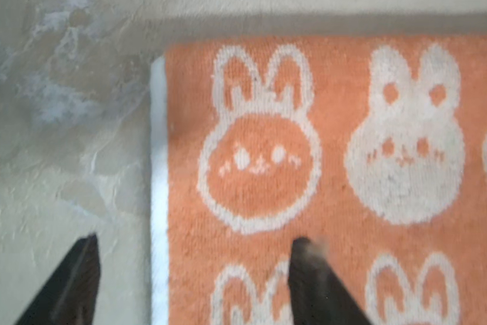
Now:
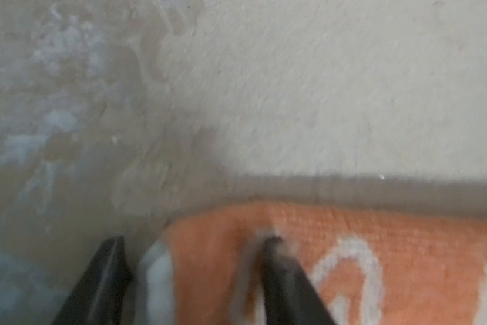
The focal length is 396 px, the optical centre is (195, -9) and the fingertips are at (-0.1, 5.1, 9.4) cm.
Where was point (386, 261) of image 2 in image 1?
[309, 56]
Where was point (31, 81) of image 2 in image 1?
out of view
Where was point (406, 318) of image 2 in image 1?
[328, 94]
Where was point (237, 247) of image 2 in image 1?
[203, 65]
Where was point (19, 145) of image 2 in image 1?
[53, 19]
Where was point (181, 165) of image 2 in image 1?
[156, 21]
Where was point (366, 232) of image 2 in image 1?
[293, 40]
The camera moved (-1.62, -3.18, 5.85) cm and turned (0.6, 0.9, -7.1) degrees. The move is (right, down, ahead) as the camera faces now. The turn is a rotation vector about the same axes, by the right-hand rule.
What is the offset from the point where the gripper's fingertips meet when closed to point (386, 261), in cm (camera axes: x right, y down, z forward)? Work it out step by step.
Match in image 1: (309, 56)
Lens distortion: small
With the camera's turn undone = (309, 56) rotated by (-0.6, -0.9, 7.1) degrees = (293, 73)
Shift in y = 73 - 261 = -188 px
Pixels from centre = 73 - (-9) = 82 px
Depth = (focal length · move down - pixels from centre · move ahead) / shift = (396 · (-3.18) - 82 · 5.85) / (-188) = (-1259.28 - 479.7) / (-188) = -1738.98 / (-188) = 9.2 cm
Right of the camera ≈ 4.5 cm
Down from the camera ≈ 5.9 cm
From the fingertips = (right, down, depth) - fingertips = (4.5, 5.9, 9.2) - (-0.1, 5.1, 9.4) = (4.6, 0.8, -0.2) cm
Is that point where the fingertips would close? maybe
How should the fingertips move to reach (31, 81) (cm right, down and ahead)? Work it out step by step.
Match in image 1: out of view, so can't triangulate
Depth by eye ≈ 10.3 cm
Right of the camera = (x - centre x) · depth / focal length = (31 - 195) · 10.3 / 396 = -4.3 cm
Down from the camera = (y - centre y) · depth / focal length = (81 - (-9)) · 10.3 / 396 = 2.3 cm
From the fingertips = (right, down, depth) - fingertips = (-4.3, 2.3, 10.3) - (-0.1, 5.1, 9.4) = (-4.2, -2.8, 0.9) cm
Is that point where the fingertips would close? no
